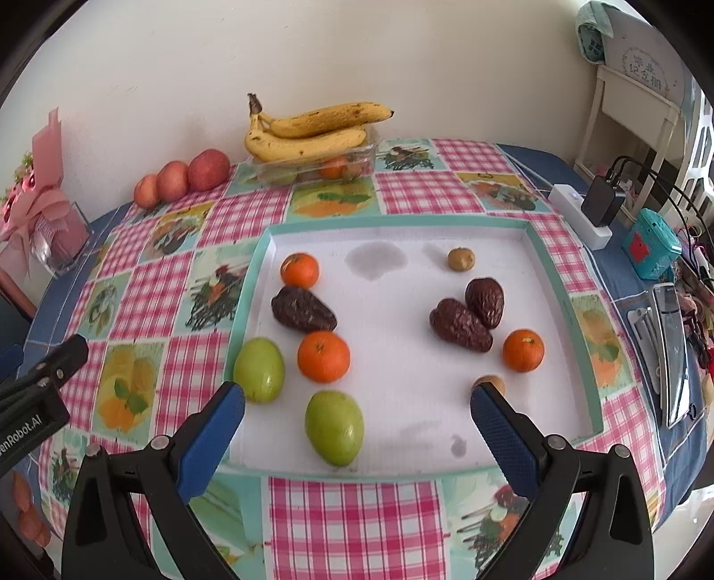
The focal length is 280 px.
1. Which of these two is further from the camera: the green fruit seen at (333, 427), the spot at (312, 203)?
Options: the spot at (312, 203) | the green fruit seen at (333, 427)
the spot at (312, 203)
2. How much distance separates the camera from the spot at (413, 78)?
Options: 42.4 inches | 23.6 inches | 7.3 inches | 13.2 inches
13.2 inches
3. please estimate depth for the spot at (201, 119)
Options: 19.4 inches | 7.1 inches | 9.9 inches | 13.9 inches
13.9 inches
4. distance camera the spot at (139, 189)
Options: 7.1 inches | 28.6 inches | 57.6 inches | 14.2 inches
14.2 inches
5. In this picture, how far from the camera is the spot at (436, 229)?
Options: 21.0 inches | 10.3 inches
10.3 inches
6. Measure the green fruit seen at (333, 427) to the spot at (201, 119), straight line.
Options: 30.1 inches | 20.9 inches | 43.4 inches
20.9 inches
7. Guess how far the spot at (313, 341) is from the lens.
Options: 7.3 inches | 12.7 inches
7.3 inches
